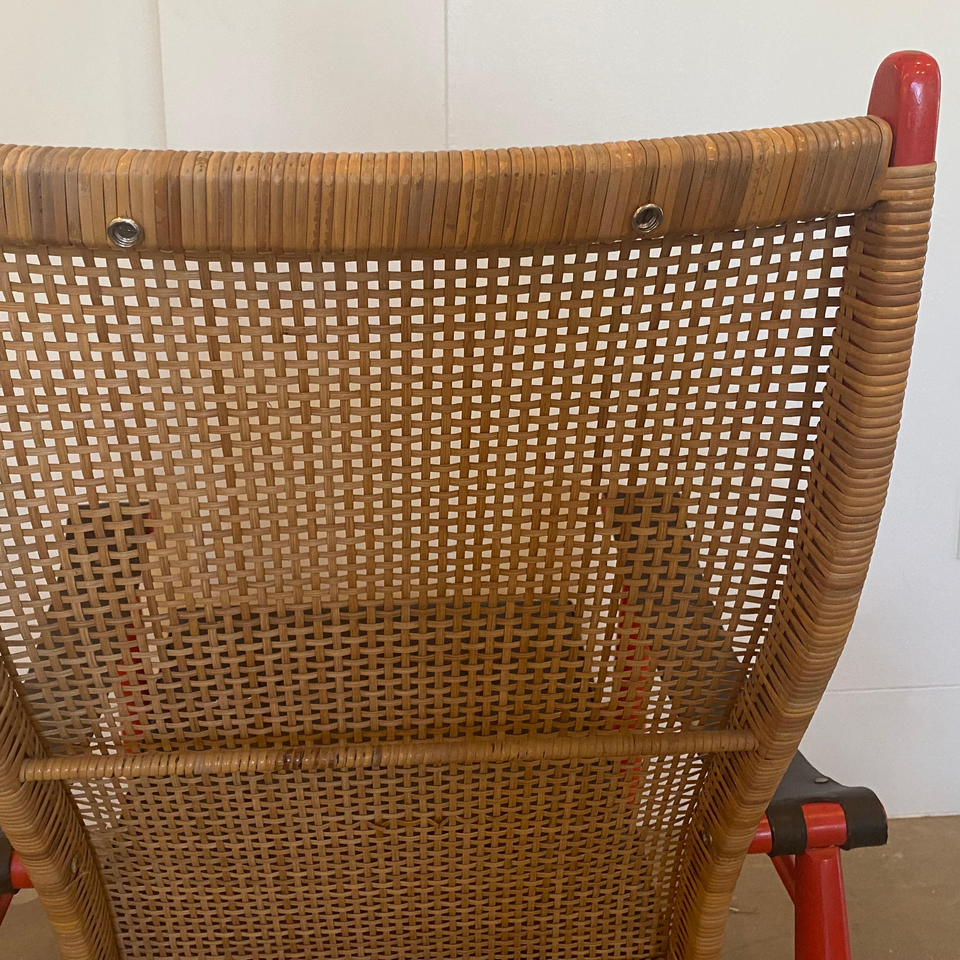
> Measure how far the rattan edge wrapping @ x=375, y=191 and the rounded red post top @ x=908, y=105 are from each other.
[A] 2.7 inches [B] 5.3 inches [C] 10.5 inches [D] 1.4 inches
C
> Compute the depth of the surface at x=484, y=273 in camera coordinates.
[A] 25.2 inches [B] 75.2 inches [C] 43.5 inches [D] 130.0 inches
A
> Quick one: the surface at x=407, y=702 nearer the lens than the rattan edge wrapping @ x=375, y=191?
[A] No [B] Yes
A
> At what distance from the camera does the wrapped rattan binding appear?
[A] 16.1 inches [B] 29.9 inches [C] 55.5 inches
B
